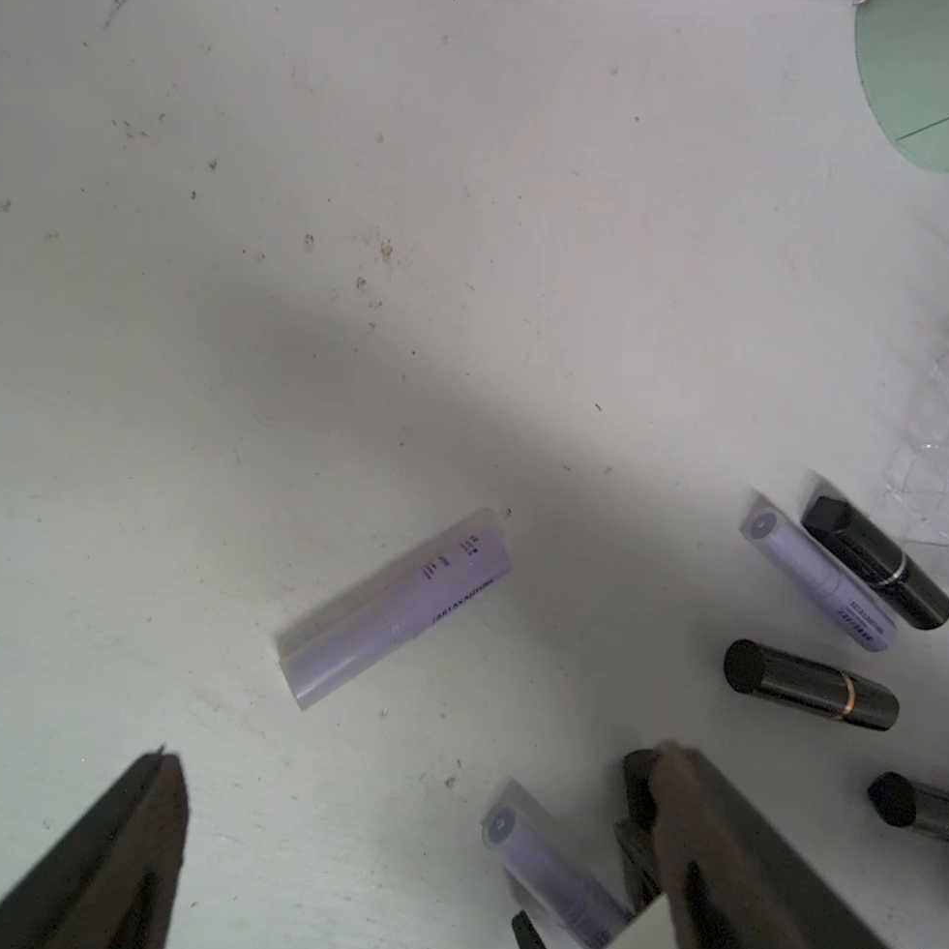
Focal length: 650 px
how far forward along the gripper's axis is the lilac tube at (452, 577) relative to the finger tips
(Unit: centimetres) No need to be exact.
11 cm.
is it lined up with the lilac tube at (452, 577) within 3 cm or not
Nope.
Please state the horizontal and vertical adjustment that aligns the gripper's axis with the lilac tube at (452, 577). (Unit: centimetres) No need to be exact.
1 cm to the right / 5 cm down.
